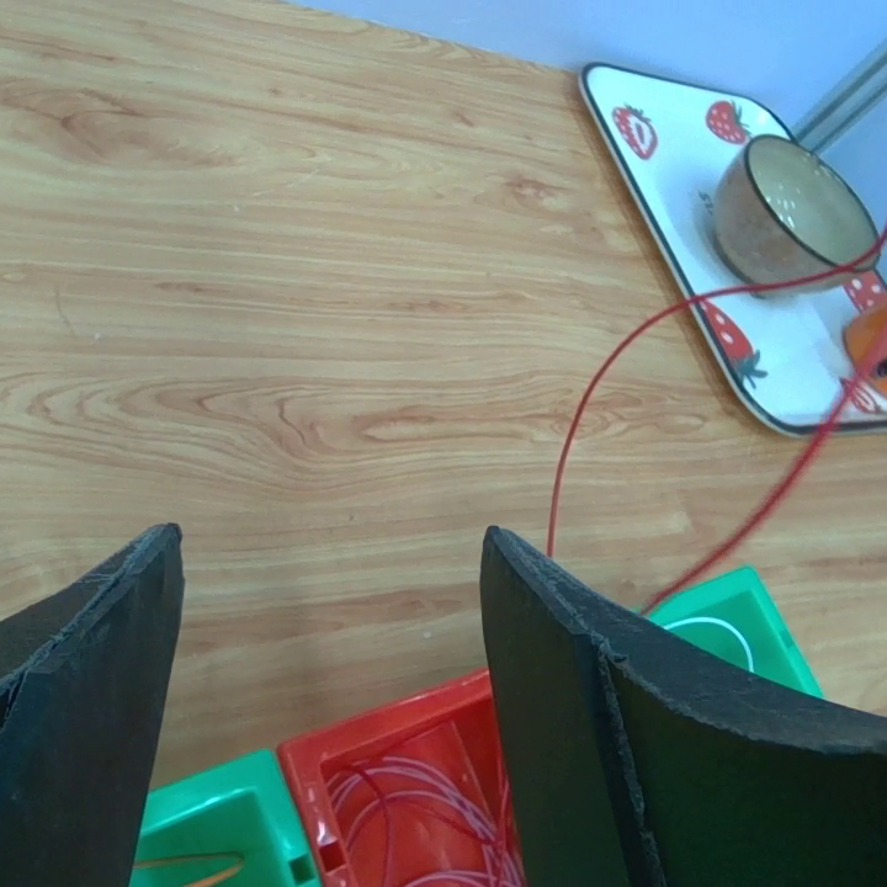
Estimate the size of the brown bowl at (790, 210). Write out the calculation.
Real span ≈ 10.5 cm
Edge pixels: (730, 163), (829, 270)
Apparent span = √((829 − 730)² + (270 − 163)²) = 146 px
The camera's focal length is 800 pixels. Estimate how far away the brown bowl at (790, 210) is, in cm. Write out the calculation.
Depth = focal length × real span / apparent span = 800 × 10.5 / 146 = 57.5 cm
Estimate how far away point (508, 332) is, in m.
0.491
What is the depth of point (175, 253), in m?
0.418
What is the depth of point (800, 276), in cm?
57.7
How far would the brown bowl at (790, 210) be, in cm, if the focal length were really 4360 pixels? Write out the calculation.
Depth = focal length × real span / apparent span = 4360 × 10.5 / 146 = 313.6 cm
